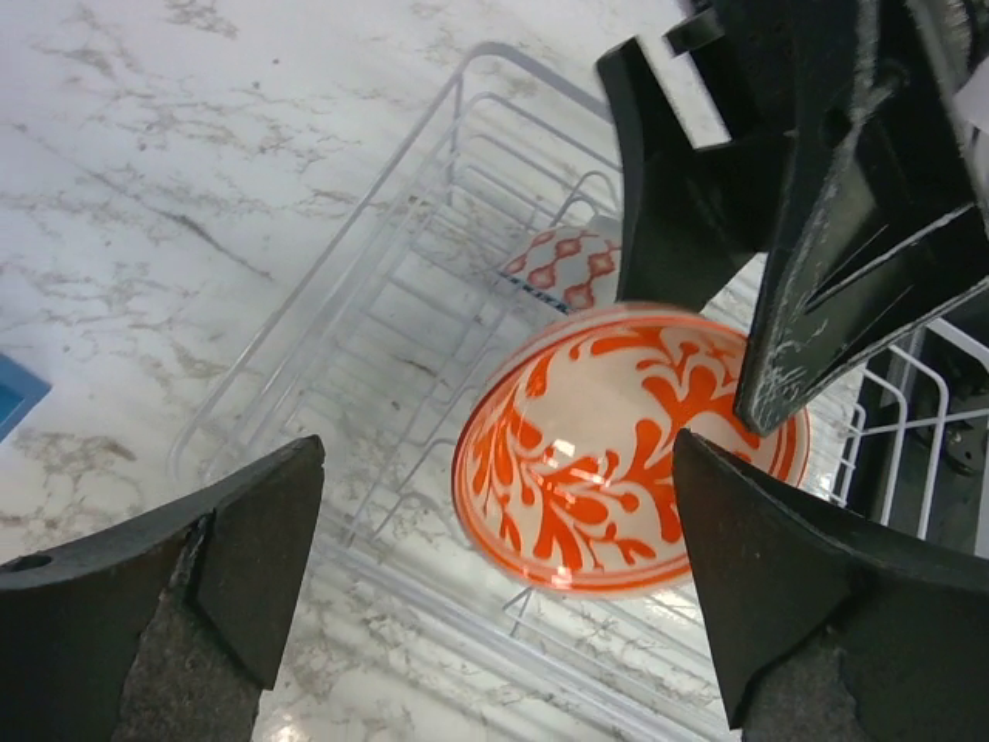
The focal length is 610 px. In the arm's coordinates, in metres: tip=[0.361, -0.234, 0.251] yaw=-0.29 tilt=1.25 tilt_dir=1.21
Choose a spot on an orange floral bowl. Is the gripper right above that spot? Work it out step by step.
Orange floral bowl: pixel (564, 498)
Spot straight below the gripper: (466, 481)
Offset right in the picture ≈ 0.038 m
Offset up in the picture ≈ -0.001 m
Picture right, in the arm's axes = (cos(yaw), sin(yaw)) = (cos(-0.29), sin(-0.29)) = (0.958, -0.286)
Picture up, in the arm's axes = (-sin(yaw), cos(yaw)) = (0.286, 0.958)
Move = offset right × picture right + offset up × picture up = 0.038 × (0.958, -0.286) + (-0.001) × (0.286, 0.958) = (0.036, -0.012) m
New position = tip + move = (0.361, -0.234) + (0.036, -0.012) = (0.397, -0.246) m
Length of the move = √(0.036² + (-0.012)²) = 0.038 m
Lined up (within 0.02 m)? 0.038 ≥ 0.02, so no
